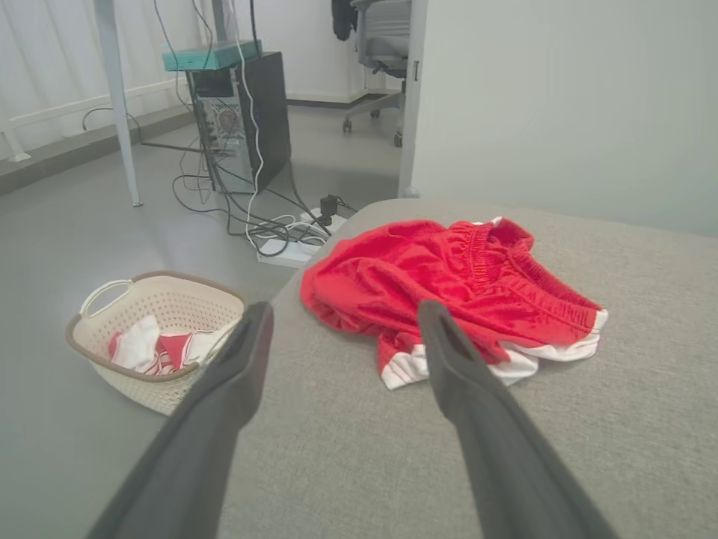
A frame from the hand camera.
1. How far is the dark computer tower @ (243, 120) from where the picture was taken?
1292 mm
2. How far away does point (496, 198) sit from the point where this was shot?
795 mm
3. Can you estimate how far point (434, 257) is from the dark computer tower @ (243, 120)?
1191 mm
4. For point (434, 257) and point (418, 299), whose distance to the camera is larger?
point (434, 257)
